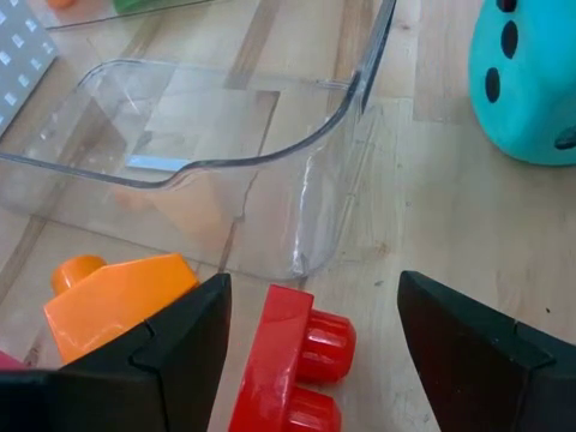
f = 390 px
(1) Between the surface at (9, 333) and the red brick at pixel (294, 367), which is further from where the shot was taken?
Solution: surface at (9, 333)
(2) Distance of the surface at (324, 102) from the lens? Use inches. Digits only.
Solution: 10.1
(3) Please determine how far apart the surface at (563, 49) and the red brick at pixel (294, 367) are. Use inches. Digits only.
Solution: 6.4
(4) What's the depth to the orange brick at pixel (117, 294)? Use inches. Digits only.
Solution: 6.6
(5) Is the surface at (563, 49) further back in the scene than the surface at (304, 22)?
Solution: no
